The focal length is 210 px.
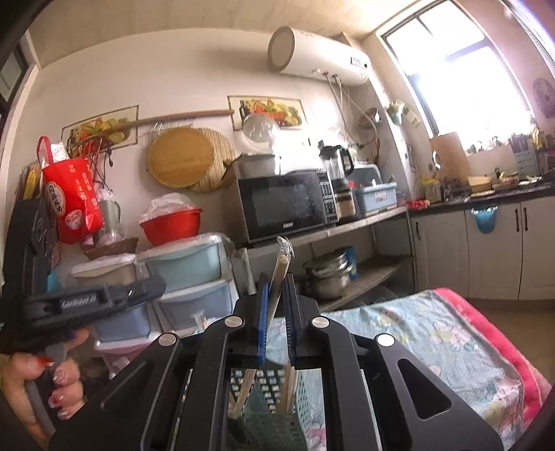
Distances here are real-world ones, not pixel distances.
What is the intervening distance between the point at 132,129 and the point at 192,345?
1.322 metres

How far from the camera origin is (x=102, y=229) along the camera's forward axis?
794 millimetres

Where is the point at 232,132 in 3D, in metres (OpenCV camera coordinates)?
(-0.263, -0.585, 1.188)

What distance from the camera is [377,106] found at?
4.854ft

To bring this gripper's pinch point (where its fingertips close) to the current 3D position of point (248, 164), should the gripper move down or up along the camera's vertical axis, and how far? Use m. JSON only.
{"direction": "up", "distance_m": 0.294}

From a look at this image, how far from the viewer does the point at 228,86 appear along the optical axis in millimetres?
1200

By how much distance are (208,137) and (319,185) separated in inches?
26.72

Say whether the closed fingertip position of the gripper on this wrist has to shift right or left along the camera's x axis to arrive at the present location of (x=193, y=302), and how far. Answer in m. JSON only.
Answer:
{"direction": "left", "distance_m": 0.305}

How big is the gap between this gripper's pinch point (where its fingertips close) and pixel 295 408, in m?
0.146

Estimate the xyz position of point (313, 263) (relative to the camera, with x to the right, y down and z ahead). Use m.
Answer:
(0.191, 0.178, 1.063)

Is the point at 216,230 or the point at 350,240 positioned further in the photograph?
the point at 350,240

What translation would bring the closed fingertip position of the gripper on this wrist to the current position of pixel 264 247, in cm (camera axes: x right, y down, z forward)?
(-4.3, 3.5, 67.5)

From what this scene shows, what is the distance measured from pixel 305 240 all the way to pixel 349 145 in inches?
44.33

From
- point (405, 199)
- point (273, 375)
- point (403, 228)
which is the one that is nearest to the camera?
point (273, 375)

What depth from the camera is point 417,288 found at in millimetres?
1239

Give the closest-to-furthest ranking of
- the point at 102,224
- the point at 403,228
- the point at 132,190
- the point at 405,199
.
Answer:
the point at 102,224
the point at 132,190
the point at 403,228
the point at 405,199

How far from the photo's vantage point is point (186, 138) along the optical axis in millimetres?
1039

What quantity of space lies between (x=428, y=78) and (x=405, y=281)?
1877 millimetres

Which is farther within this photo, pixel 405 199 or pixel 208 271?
pixel 405 199

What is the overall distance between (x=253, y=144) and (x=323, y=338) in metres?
1.304

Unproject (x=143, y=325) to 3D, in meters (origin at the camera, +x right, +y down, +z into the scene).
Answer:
(-0.519, 0.383, 0.659)

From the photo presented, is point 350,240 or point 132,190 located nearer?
point 132,190

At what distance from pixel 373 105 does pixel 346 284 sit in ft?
5.066

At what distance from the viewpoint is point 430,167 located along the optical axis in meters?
1.212

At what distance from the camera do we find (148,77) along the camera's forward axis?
96.5 cm

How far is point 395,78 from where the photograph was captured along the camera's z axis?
1439 mm

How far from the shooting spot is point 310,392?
0.901 ft
